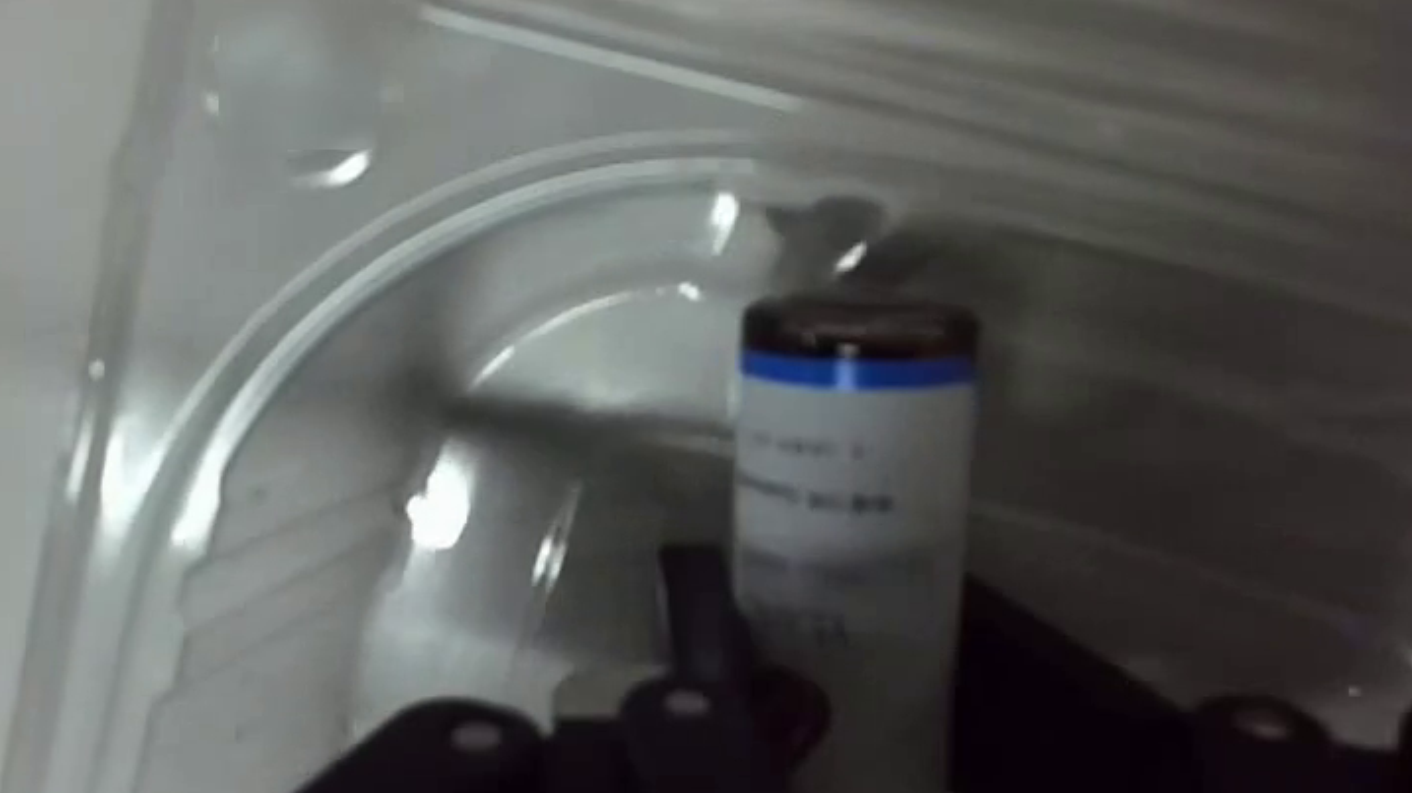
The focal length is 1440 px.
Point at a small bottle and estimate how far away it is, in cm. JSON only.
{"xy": [853, 365], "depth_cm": 14.0}
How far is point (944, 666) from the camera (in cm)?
14.9
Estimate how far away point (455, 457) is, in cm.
17.8
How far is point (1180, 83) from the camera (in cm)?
16.1
